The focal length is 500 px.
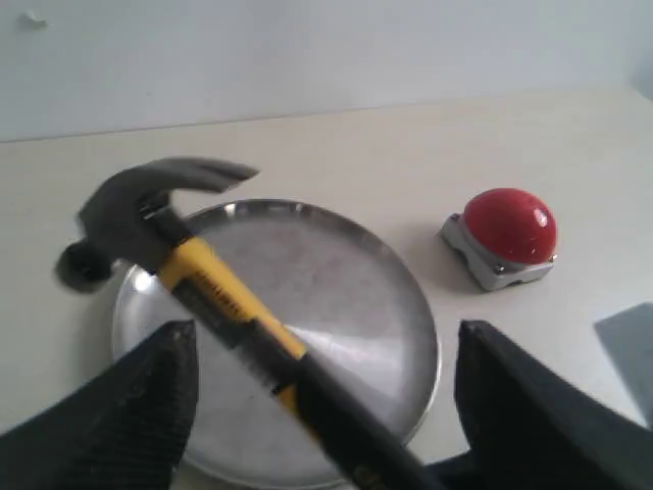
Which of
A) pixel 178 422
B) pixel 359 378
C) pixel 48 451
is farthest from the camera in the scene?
pixel 359 378

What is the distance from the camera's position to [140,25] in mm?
456

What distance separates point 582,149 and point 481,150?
16.4 cm

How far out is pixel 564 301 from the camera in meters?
0.51

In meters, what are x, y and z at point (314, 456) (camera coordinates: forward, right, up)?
(0.353, -0.007, -0.164)

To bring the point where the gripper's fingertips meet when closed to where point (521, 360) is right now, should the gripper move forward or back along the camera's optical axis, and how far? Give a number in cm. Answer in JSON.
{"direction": "back", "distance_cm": 2.4}

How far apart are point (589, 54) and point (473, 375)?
2.654 ft

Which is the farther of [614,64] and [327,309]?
[614,64]

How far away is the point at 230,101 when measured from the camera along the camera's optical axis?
0.56 metres

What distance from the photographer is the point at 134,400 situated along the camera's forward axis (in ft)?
0.27

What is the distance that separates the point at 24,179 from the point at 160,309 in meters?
0.19

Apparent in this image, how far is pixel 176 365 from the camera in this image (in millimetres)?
102

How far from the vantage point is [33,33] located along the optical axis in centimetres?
42.5

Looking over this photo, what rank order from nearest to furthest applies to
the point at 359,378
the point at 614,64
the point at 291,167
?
the point at 359,378 → the point at 291,167 → the point at 614,64

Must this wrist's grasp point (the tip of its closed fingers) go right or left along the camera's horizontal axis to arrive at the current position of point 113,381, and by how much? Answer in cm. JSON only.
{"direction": "left", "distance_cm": 3.8}

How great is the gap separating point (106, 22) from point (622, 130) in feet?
2.37

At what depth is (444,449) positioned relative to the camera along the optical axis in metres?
0.38

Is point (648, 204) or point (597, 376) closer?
point (597, 376)

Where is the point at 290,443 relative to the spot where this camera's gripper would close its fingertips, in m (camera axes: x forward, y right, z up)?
(0.237, -0.026, -0.124)

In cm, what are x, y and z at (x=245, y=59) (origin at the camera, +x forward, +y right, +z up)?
(52.9, -8.4, 17.0)

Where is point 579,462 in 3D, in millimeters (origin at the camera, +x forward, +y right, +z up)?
(67, 34, -32)

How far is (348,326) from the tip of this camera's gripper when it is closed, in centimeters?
31.6

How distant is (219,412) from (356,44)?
0.41 meters

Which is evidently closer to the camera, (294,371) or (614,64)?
(294,371)

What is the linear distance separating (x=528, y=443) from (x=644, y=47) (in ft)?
3.05

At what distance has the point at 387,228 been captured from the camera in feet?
1.72

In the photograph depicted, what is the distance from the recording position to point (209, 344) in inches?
15.50
